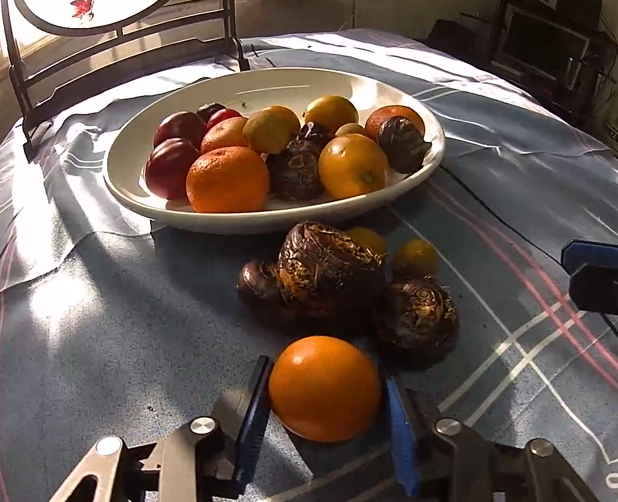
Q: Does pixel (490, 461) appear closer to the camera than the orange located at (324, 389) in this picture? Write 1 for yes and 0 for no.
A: 1
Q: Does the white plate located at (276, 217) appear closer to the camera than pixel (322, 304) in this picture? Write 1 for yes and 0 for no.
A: 0
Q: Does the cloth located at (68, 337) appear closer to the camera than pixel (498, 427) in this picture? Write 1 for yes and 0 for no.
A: 0
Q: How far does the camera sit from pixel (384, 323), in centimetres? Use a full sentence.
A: In this image, the depth of pixel (384, 323) is roughly 12.2 cm.
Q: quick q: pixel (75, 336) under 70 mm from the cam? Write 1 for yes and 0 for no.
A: 0
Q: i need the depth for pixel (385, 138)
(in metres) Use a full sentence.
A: Pixel (385, 138) has a depth from the camera of 0.182 m.
